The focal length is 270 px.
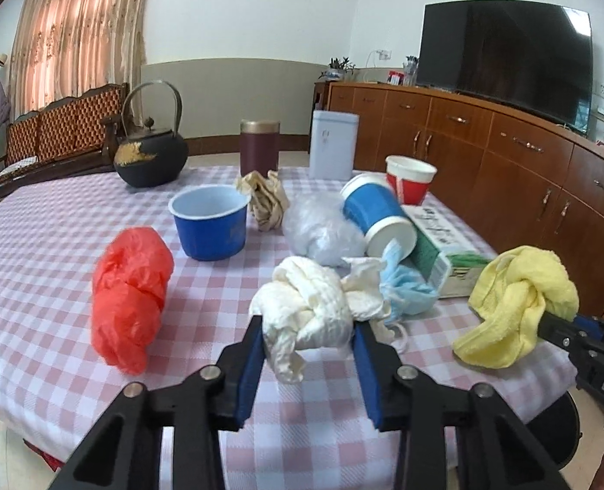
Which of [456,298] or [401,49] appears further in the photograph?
[401,49]

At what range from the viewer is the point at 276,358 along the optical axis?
3.95 inches

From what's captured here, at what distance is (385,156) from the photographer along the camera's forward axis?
1.483m

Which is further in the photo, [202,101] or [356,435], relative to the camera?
[202,101]

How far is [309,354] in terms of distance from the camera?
161 mm

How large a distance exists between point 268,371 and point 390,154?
5.017 feet

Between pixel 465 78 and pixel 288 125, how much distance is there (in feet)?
5.906

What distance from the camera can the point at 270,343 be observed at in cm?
10.1

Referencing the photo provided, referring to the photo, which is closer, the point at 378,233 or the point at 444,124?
the point at 378,233

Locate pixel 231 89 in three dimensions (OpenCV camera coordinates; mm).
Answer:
(-667, -1463, 2117)

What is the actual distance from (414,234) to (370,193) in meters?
0.061

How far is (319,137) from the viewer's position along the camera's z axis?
436mm

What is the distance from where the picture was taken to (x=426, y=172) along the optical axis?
29.6 cm

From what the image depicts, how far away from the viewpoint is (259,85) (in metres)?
2.181

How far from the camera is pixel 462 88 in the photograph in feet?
3.590

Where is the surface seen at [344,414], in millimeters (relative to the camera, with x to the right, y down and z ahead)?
(23, 94, 125)

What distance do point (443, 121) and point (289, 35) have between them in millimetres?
1904

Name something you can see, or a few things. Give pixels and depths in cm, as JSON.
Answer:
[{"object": "tissue", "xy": [365, 289], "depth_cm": 11.7}, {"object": "box", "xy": [433, 254], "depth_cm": 21.7}, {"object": "white rag", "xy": [303, 302], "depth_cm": 10.7}, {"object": "yellow towel", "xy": [522, 302], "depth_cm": 12.3}, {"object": "blue cup", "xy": [378, 217], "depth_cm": 23.5}]
